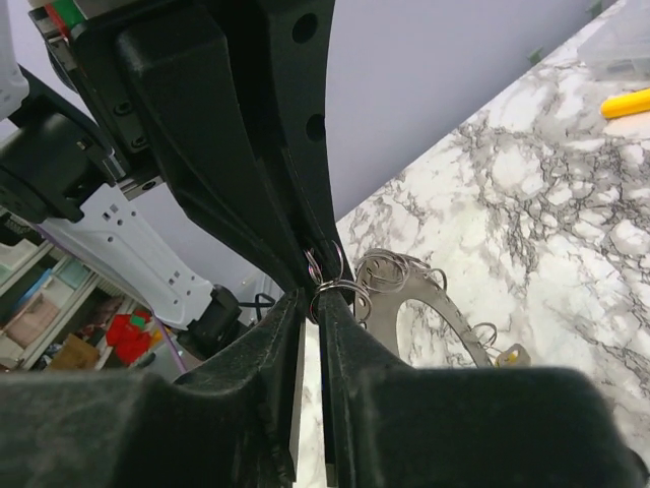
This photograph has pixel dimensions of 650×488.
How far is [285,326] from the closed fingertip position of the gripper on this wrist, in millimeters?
45

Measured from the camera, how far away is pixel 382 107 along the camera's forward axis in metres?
0.685

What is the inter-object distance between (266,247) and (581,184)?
367 millimetres

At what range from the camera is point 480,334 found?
347 millimetres

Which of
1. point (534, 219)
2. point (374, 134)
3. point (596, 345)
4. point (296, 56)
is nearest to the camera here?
point (296, 56)

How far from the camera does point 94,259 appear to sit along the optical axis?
384 millimetres

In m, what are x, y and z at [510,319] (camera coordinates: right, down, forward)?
(0.155, 0.062, 0.337)

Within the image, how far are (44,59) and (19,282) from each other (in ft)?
6.869

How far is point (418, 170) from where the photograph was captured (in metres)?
0.638

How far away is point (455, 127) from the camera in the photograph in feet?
2.305

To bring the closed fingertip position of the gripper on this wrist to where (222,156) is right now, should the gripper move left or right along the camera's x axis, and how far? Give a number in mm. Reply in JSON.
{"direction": "left", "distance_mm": 23}

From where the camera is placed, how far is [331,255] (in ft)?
0.490

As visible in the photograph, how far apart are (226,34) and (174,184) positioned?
0.209 ft

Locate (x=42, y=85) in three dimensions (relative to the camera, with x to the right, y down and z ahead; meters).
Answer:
(-0.239, -0.134, 0.328)

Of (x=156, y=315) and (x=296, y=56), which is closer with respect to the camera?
(x=296, y=56)

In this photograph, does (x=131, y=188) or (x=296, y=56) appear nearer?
(x=296, y=56)

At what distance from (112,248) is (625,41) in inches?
22.49

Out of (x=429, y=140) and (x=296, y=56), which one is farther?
(x=429, y=140)

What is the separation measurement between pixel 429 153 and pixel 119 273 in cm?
48.9

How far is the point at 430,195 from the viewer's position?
1.850 ft

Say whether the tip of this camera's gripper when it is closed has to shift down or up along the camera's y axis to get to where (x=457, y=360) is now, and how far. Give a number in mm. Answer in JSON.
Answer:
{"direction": "down", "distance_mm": 80}

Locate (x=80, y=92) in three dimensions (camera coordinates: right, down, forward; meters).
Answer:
(-0.068, -0.042, 0.108)

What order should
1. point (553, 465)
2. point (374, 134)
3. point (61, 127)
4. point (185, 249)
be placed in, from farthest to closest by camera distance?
point (185, 249) > point (374, 134) > point (61, 127) > point (553, 465)

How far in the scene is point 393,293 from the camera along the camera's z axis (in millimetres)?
188

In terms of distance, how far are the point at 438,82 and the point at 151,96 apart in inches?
26.30

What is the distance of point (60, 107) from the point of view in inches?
13.13

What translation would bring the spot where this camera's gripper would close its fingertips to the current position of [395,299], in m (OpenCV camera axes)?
(0.038, 0.005, 0.038)
